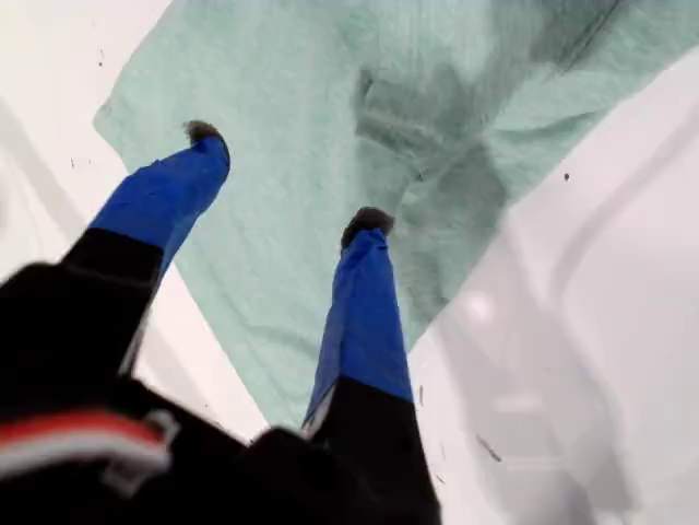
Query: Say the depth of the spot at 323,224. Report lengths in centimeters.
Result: Close to 29.0 centimeters.
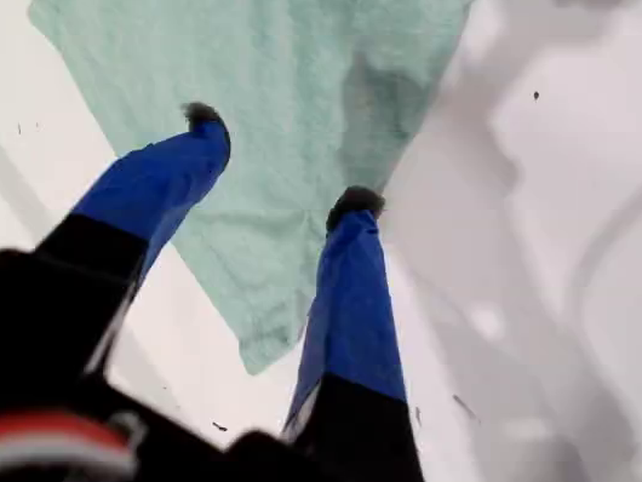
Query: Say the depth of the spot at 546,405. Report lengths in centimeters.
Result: Close to 26.2 centimeters.
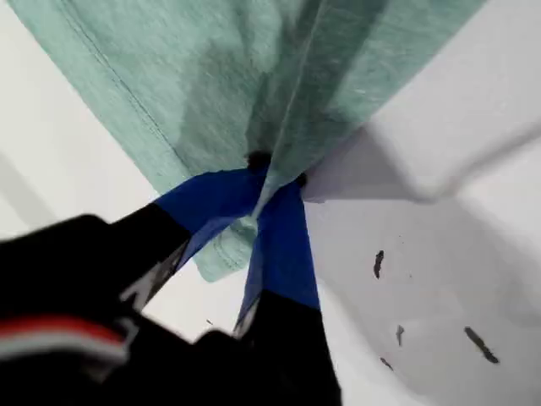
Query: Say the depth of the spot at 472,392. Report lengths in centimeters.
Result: Close to 16.5 centimeters.
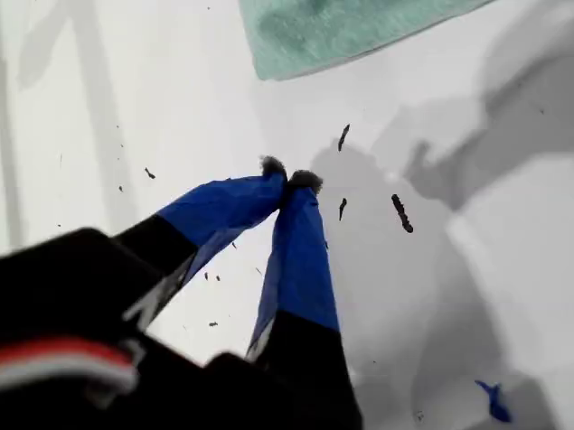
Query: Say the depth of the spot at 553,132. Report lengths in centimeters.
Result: Close to 13.9 centimeters.
